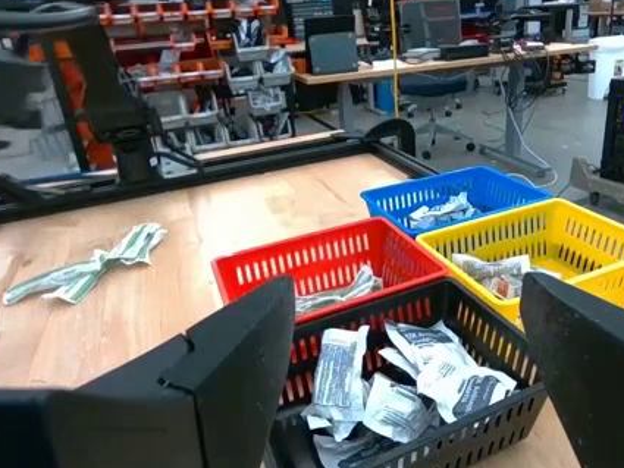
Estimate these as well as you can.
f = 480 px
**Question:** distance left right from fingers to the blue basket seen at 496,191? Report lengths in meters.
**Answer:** 0.133 right

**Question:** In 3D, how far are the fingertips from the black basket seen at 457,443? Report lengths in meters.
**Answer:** 0.165

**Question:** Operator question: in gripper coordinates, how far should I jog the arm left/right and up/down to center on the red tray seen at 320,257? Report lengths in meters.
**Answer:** 0.044 left; 0.124 down

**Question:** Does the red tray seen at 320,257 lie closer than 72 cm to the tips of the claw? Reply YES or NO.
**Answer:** YES

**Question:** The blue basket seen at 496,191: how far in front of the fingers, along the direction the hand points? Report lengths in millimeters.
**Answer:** 383

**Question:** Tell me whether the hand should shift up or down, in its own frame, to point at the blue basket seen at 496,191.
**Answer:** down

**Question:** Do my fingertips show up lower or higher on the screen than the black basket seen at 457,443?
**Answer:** higher

